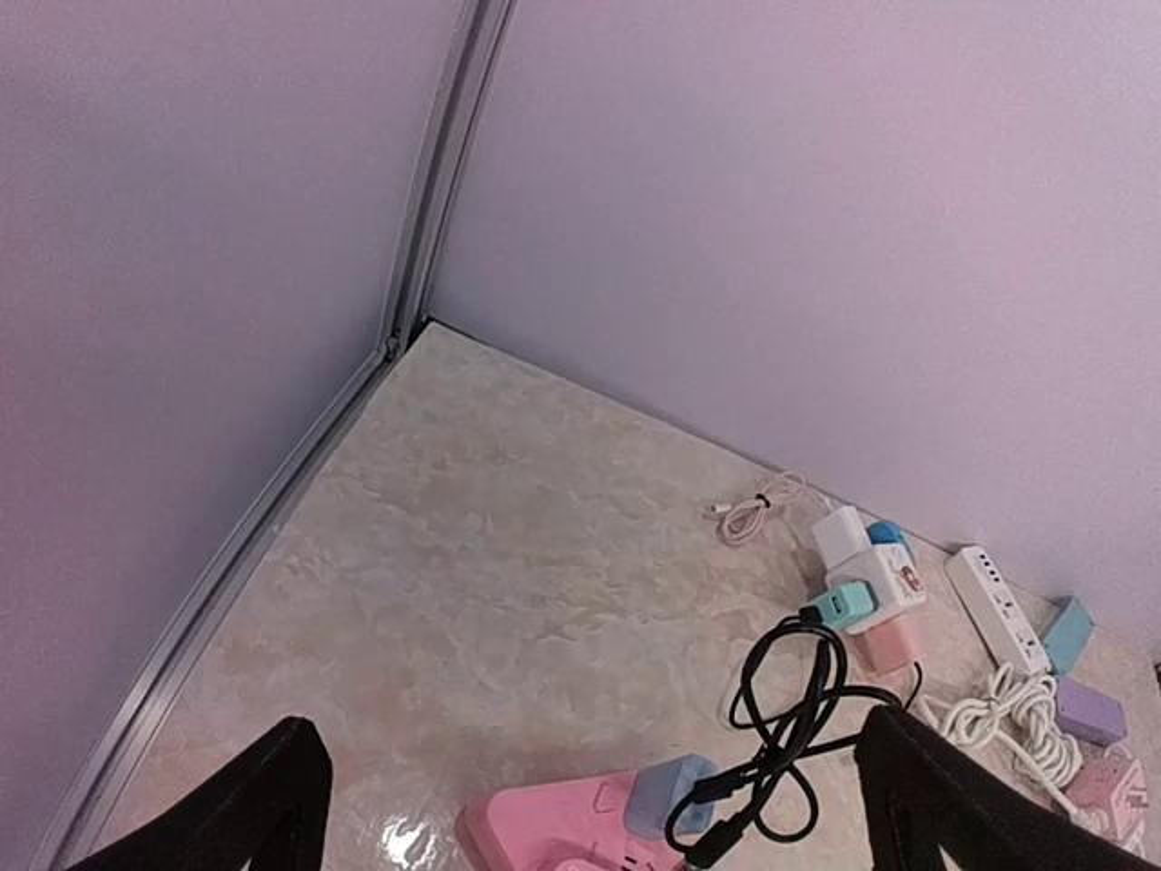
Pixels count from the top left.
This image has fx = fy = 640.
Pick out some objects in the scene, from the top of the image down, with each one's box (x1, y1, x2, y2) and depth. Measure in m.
1. white cable: [707, 472, 831, 548]; 0.537 m
2. white power adapter: [811, 506, 873, 572]; 0.492 m
3. blue plastic object: [867, 521, 914, 561]; 0.498 m
4. white power strip: [945, 546, 1050, 675]; 0.534 m
5. blue plastic object: [809, 581, 876, 631]; 0.429 m
6. blue plastic object: [1043, 599, 1094, 677]; 0.572 m
7. pink plastic object: [854, 613, 920, 675]; 0.456 m
8. white cable: [916, 662, 1108, 835]; 0.428 m
9. purple block: [1056, 677, 1128, 748]; 0.488 m
10. blue plastic object: [624, 753, 717, 840]; 0.300 m
11. pink plastic object: [464, 771, 682, 871]; 0.292 m

